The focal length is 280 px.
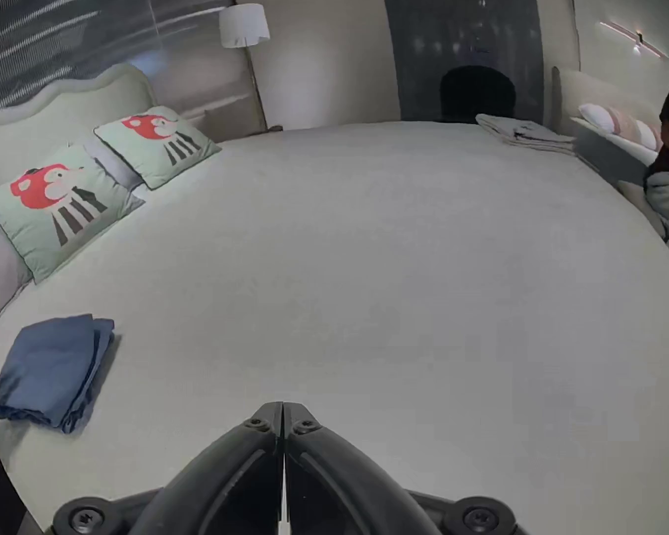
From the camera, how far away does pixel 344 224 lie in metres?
0.439

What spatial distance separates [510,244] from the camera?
0.358m

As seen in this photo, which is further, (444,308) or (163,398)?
(444,308)

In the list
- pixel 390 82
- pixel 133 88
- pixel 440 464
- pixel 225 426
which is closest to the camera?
pixel 440 464

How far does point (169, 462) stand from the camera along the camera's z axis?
0.559ft

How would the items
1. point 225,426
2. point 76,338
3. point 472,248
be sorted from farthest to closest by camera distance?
1. point 472,248
2. point 76,338
3. point 225,426

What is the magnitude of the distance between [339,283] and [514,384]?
0.712 feet

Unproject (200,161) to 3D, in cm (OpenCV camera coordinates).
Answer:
(-54.1, -45.3, 102.7)

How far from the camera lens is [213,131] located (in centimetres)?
189.0

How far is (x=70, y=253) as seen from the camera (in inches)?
20.83

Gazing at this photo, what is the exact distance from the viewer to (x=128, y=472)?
15.6 cm

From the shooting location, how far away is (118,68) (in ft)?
3.151

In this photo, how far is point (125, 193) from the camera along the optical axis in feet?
2.269

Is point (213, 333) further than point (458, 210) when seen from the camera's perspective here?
No

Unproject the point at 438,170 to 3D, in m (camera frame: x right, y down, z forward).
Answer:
(0.238, -0.215, 0.588)

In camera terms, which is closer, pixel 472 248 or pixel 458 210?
pixel 472 248

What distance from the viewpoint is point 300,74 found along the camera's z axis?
2.271 m

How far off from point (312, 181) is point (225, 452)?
1.967 ft

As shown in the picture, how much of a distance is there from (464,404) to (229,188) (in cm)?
67.3

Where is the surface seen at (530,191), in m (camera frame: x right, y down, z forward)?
(0.408, -0.158, 0.486)

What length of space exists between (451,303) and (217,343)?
256 mm

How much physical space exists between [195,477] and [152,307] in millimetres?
360

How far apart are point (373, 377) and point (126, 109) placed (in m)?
1.655
